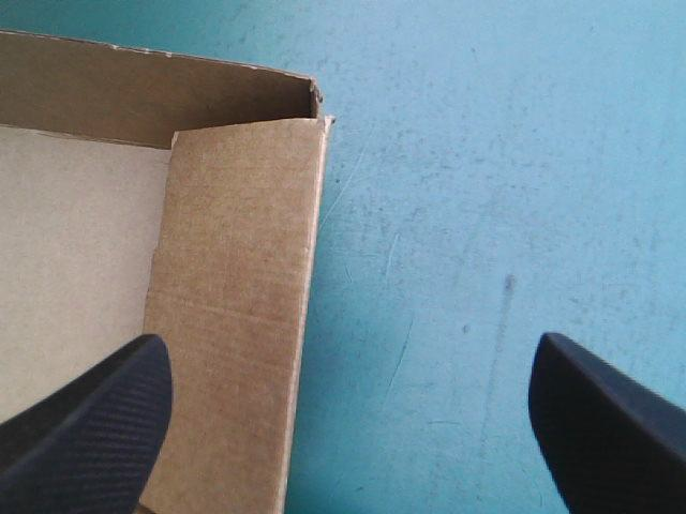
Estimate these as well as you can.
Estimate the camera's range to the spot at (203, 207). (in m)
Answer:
0.242 m
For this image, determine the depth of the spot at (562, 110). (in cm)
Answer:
32.7 cm
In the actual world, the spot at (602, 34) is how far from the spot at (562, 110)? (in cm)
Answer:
5.7 cm
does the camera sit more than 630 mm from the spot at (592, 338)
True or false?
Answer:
false
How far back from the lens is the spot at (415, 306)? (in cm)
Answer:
31.1 cm
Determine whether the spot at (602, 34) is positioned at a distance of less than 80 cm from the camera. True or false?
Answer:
true
